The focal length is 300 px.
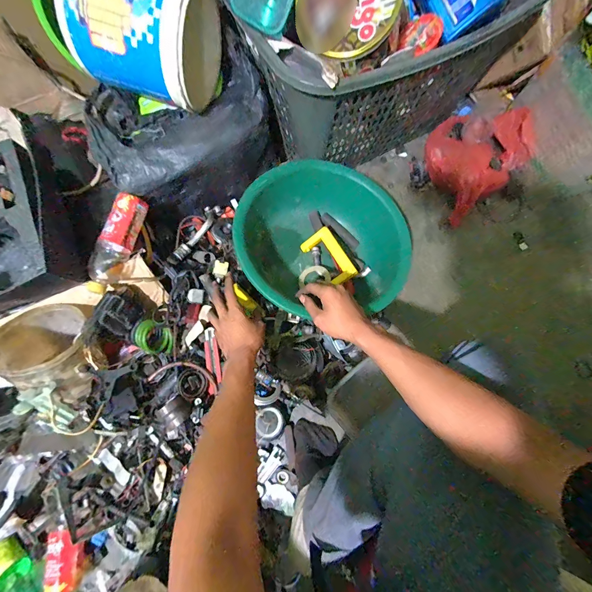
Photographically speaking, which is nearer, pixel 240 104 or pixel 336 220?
pixel 240 104

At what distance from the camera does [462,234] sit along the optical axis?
0.768m

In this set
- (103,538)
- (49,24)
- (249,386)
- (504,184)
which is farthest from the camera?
(504,184)

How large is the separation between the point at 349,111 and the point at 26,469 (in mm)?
897

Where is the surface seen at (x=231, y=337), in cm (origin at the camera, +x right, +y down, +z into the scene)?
(-11.1, 7.2, 50.9)

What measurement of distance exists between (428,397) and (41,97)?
94.3cm

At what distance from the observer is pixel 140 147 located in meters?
0.555

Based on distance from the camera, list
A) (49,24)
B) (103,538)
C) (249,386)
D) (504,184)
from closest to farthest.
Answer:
(249,386) → (49,24) → (103,538) → (504,184)

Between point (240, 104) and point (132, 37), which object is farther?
point (240, 104)

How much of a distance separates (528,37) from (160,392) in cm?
109.6

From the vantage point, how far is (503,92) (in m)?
0.807

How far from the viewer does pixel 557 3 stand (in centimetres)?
74.8

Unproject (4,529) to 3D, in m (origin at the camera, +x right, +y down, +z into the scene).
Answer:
(-0.561, 0.449, 0.567)

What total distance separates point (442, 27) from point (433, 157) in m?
0.302

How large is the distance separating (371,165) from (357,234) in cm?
22.6

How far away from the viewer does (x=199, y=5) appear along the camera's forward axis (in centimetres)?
50.3

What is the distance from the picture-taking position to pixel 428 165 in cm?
75.8

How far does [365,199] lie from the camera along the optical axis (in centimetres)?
67.7

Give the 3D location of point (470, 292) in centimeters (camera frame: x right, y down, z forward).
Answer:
(47.3, -1.0, 80.1)

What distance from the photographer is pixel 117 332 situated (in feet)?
1.834

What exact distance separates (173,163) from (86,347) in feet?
1.219

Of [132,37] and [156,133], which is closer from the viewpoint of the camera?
[132,37]

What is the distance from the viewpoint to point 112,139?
54.1 centimetres
